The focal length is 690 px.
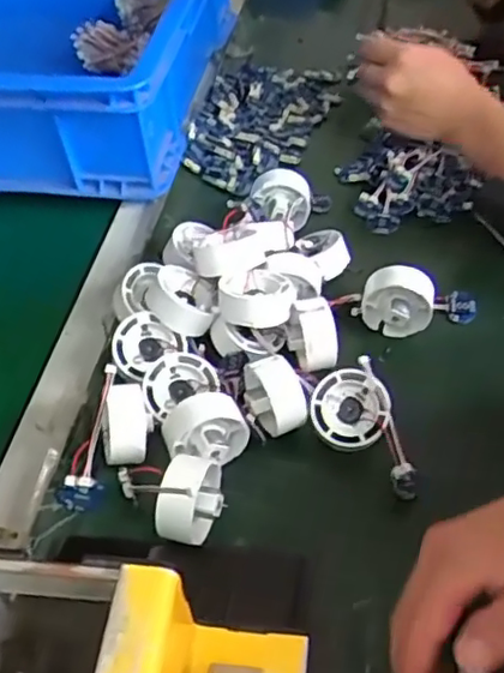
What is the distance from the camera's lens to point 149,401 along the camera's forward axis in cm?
49.0

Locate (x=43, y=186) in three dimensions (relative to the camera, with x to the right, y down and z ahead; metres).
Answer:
(-0.203, -0.145, 0.702)

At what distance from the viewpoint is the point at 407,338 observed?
0.56m

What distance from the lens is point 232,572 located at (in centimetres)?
43.5

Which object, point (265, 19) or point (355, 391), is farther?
point (265, 19)

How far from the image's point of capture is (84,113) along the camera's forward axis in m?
0.62

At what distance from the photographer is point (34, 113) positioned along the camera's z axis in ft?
2.06

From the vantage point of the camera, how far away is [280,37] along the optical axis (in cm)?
104.7

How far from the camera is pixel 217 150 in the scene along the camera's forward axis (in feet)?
2.39

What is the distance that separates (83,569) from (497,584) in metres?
0.19

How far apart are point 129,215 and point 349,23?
566 mm

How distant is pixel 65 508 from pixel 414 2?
84.8cm

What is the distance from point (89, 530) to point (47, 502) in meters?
0.04

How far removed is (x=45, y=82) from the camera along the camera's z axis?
23.99 inches

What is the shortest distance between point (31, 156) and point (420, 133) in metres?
0.37

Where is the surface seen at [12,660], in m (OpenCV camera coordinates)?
(-0.119, 0.161, 0.336)

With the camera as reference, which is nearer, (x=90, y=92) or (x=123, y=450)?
(x=123, y=450)

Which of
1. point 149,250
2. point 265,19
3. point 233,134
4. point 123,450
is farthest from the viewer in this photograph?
point 265,19

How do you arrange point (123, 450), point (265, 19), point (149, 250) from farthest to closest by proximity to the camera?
point (265, 19)
point (149, 250)
point (123, 450)

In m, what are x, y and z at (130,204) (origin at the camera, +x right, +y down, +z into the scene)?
(-0.116, -0.125, 0.681)

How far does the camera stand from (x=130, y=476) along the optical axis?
0.45 metres

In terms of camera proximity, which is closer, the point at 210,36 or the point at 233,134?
the point at 233,134

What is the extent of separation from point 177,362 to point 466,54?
0.62m
